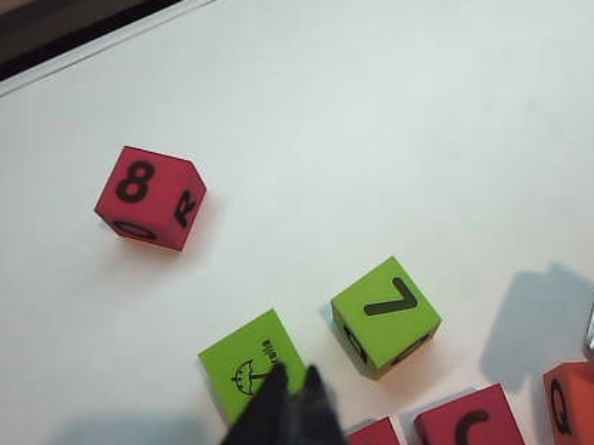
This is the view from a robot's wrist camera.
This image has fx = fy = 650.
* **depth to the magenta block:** 17.3in
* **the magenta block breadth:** 2.6in
